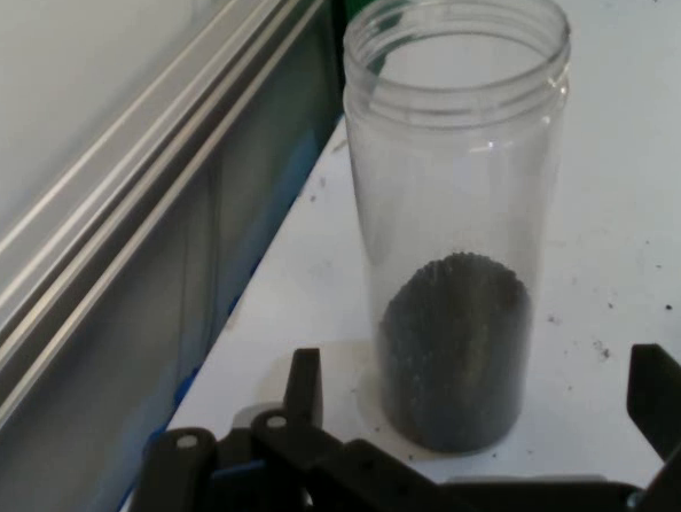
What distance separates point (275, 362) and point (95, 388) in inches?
12.95

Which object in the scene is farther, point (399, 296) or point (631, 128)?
point (631, 128)

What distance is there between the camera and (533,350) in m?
0.328

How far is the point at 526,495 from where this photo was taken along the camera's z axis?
111 millimetres

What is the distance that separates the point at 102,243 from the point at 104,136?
0.103 m

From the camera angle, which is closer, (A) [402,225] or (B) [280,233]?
(A) [402,225]

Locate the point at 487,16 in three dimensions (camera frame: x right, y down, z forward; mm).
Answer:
(44, -71, 207)

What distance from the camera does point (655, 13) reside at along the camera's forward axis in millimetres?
526

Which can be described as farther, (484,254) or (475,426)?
(475,426)

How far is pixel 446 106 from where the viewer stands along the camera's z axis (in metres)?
0.173

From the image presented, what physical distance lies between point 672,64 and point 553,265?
0.211 m

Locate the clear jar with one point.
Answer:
(454, 219)

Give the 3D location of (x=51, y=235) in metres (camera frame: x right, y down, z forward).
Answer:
(-0.182, -0.013, 0.441)

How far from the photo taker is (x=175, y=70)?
22.37 inches

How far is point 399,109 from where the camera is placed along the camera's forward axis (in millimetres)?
176

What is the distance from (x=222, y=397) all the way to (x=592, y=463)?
16.5cm

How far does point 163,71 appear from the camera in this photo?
56.5 centimetres

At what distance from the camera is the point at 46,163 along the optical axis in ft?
1.652
